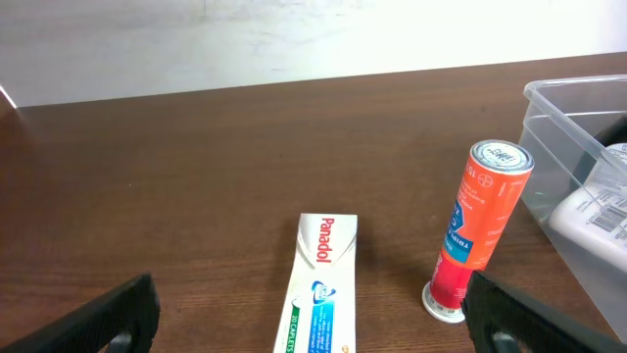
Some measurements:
1. Which direction, left or right, aligns the end effector with the upright orange tube?
(A) left
(B) right
B
2. In the gripper's frame of reference, is the box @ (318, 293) up or down from the jaws' axis, and how much?
(A) down 3.8 inches
(B) up 3.8 inches
A
3. From this vantage point, how far off is the upright orange tube?
(A) 3.0 inches
(B) 6.5 inches
(C) 14.0 inches
B
